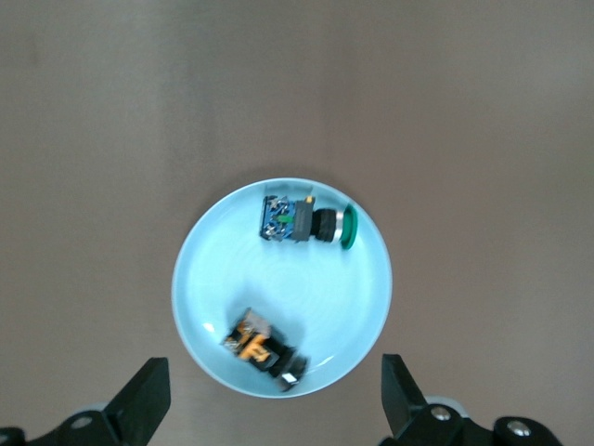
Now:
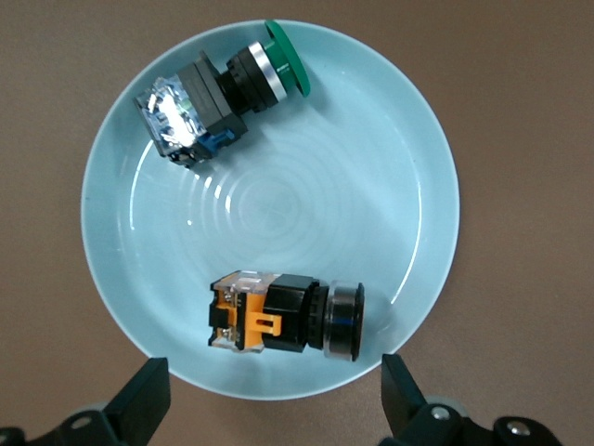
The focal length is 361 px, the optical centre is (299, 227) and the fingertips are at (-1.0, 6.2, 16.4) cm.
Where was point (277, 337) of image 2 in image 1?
[259, 361]
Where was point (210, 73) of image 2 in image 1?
[311, 210]
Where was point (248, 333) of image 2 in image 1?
[245, 351]
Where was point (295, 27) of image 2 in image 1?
[360, 215]
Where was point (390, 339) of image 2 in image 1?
[299, 388]
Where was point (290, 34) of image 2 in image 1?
[358, 219]
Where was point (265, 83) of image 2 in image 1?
[333, 232]
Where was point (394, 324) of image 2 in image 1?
[307, 381]
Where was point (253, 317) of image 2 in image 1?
[253, 345]
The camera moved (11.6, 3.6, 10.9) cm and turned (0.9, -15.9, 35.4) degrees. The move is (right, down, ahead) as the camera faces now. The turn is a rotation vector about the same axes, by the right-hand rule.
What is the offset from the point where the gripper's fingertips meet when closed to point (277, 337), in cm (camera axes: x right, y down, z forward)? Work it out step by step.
In image 1: (259, 361)
Lens distortion: small
Without the rotation = (259, 361) rotated by (-0.9, 15.9, -35.4) degrees = (445, 340)
Shift in x = 445 - 277 = 168 px
Pixels from centre = 445 - 299 = 146 px
Depth = (focal length · move right - pixels from centre · move ahead) / shift = (361 · 11.6 - 146 · 10.9) / 168 = (4187.6 - 1591.4) / 168 = 2596.2 / 168 = 15.5 cm
Right of the camera = (x - centre x) · depth / focal length = (277 - 299) · 15.5 / 361 = -0.9 cm
Down from the camera = (y - centre y) · depth / focal length = (337 - 227) · 15.5 / 361 = 4.7 cm
Offset = (right, down, depth) - fingertips = (-0.9, 4.7, 15.5) - (-1.0, 6.2, 16.4) = (0.1, -1.5, -0.9) cm
Would closing now pinch that exact spot? maybe
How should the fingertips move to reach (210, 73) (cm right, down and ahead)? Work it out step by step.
In image 1: (311, 210)
Lens distortion: small
Without the rotation = (311, 210) rotated by (-0.9, 15.9, -35.4) degrees = (397, 180)
Shift in x = 397 - 210 = 187 px
Pixels from centre = 397 - 299 = 98 px
Depth = (focal length · move right - pixels from centre · move ahead) / shift = (361 · 11.6 - 98 · 10.9) / 187 = (4187.6 - 1068.2) / 187 = 3119.4 / 187 = 16.7 cm
Right of the camera = (x - centre x) · depth / focal length = (210 - 299) · 16.7 / 361 = -4.1 cm
Down from the camera = (y - centre y) · depth / focal length = (73 - 227) · 16.7 / 361 = -7.1 cm
Offset = (right, down, depth) - fingertips = (-4.1, -7.1, 16.7) - (-1.0, 6.2, 16.4) = (-3.1, -13.3, 0.3) cm
Would closing now pinch that exact spot? no
